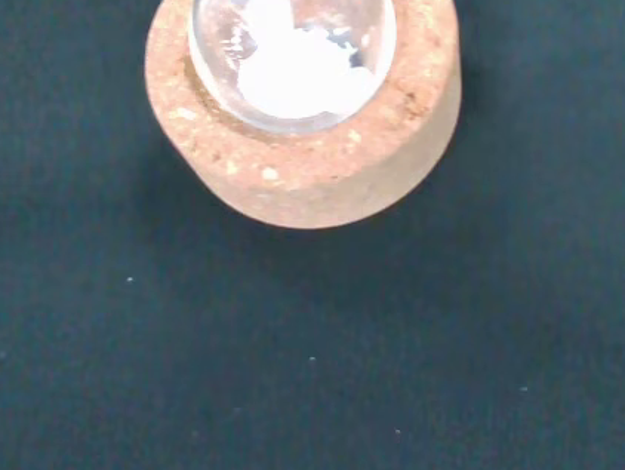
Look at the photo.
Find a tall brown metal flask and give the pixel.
not in view
